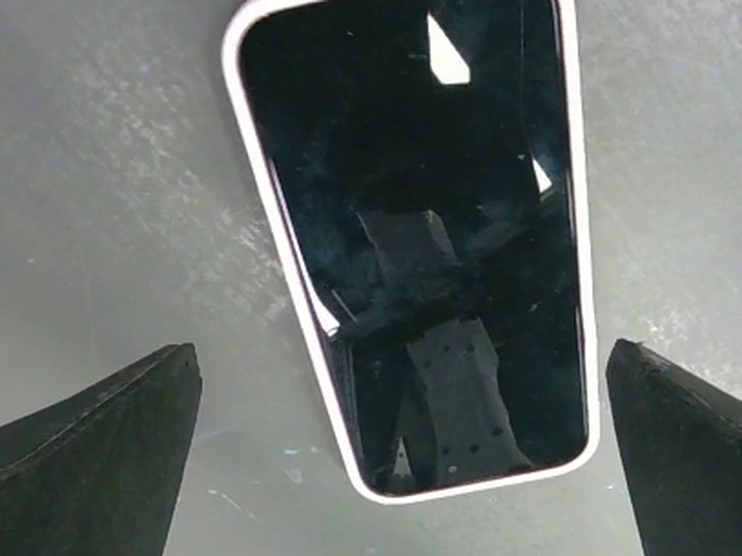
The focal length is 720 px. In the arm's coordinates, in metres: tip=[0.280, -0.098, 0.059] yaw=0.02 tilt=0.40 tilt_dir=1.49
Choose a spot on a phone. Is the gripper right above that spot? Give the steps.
Phone: pixel (405, 92)
Where the gripper would land: (395, 272)
Error right in the image ~ 0.003 m
Error up in the image ~ 0.047 m
Image right, in the arm's axes = (cos(yaw), sin(yaw)) = (cos(0.02), sin(0.02)) = (1.000, 0.020)
Image up, in the arm's axes = (-sin(yaw), cos(yaw)) = (-0.020, 1.000)
Move = error right * image right + error up * image up = 0.003 * (1.000, 0.020) + 0.047 * (-0.020, 1.000) = (0.002, 0.047) m
Target = tip + move = (0.280, -0.098) + (0.002, 0.047) = (0.282, -0.051) m
Distance to move = sqrt(0.002**2 + 0.047**2) = 0.047 m
Lined up (within 0.02 m)? 0.047 >= 0.02, so no
